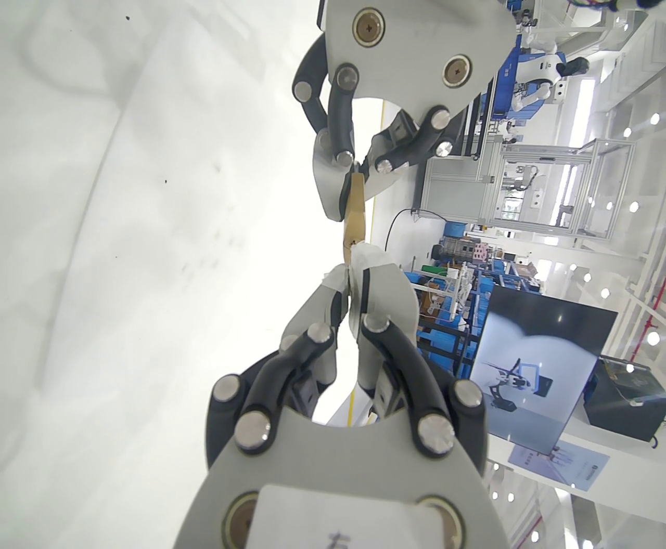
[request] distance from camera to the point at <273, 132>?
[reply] I'd say 259 mm.
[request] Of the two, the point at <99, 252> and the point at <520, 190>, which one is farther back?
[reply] The point at <520, 190> is more distant.
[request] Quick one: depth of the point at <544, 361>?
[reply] Roughly 1761 mm.
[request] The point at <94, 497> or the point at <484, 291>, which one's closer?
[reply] The point at <94, 497> is closest.
